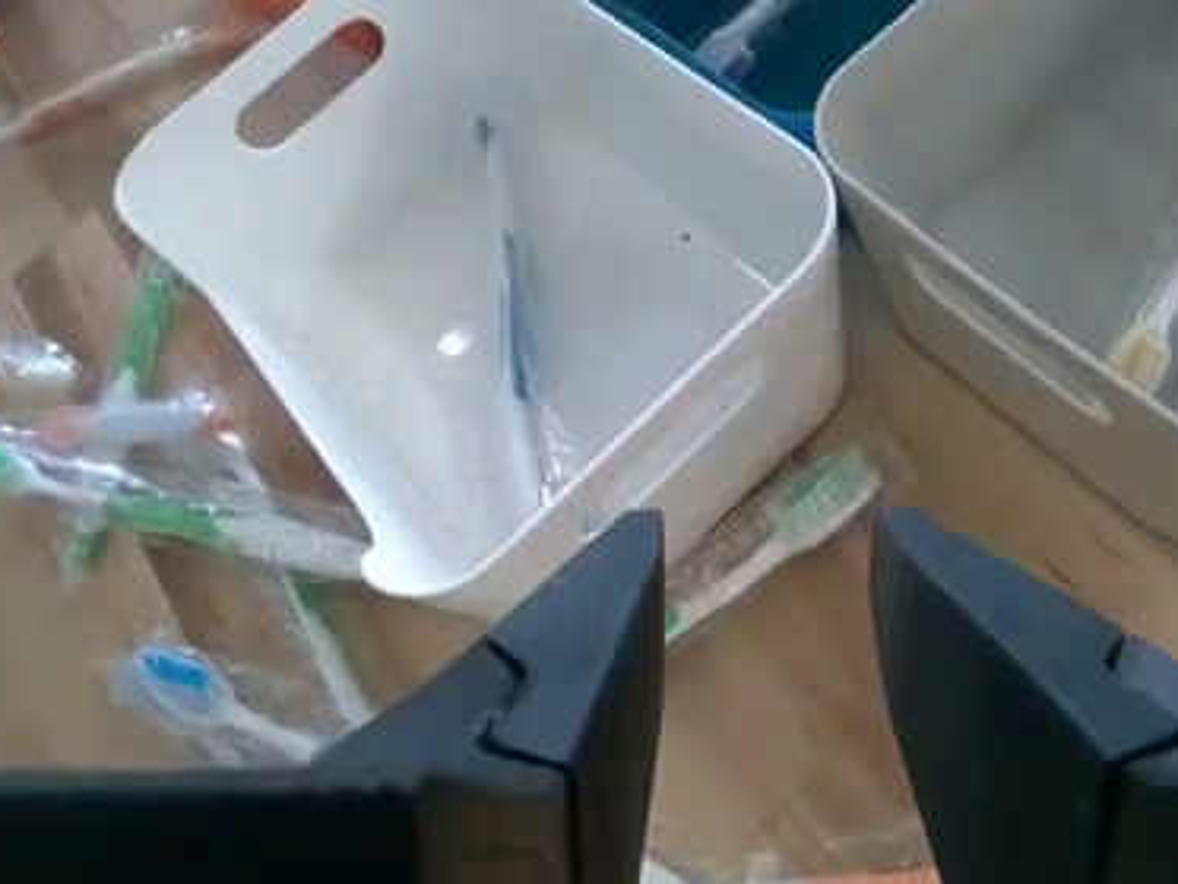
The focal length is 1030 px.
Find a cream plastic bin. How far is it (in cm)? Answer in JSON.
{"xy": [330, 229], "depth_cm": 36.3}
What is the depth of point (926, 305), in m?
0.255
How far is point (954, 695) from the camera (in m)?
0.080
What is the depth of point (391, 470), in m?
0.314
